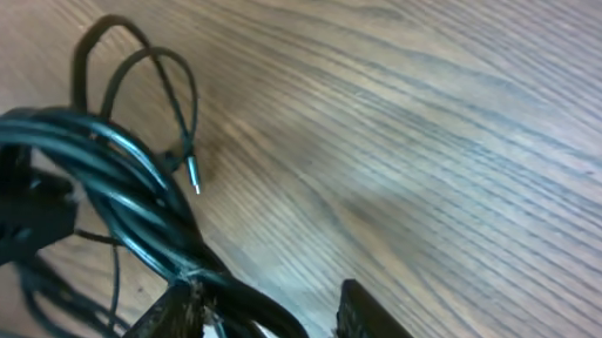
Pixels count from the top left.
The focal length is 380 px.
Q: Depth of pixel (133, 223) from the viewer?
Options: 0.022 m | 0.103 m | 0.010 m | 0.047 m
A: 0.103 m
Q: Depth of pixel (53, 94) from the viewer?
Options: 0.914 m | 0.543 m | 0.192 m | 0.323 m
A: 0.323 m
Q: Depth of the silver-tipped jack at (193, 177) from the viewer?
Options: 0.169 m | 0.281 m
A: 0.281 m
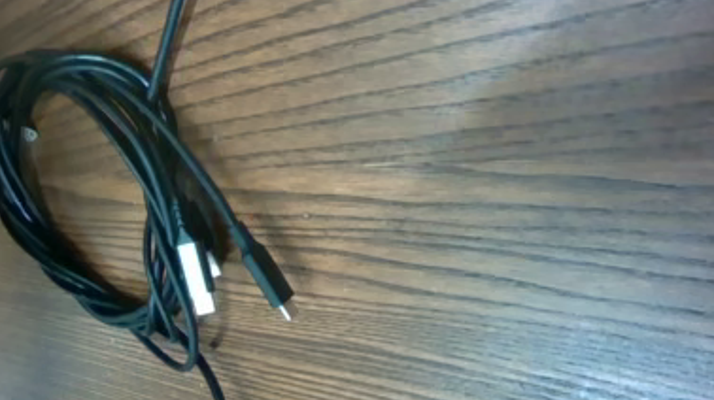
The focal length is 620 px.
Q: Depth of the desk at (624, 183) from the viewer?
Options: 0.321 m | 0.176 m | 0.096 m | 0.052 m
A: 0.176 m
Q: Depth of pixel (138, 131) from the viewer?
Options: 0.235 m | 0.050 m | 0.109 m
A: 0.235 m
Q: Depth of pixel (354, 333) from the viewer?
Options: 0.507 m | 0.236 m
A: 0.236 m
